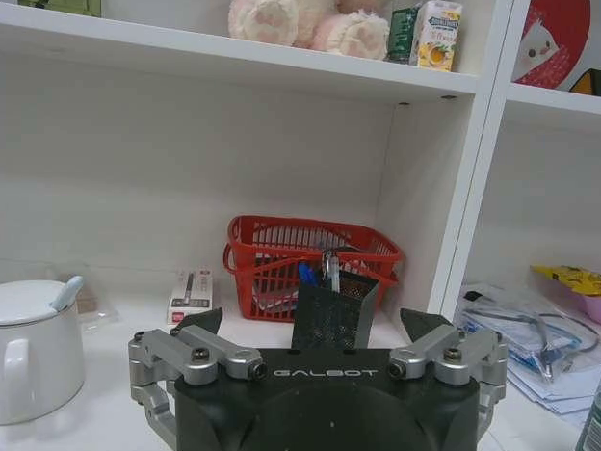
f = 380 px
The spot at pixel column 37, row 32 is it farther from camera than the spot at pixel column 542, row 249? No
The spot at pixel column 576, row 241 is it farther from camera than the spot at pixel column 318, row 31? Yes
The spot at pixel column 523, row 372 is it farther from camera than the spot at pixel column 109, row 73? No
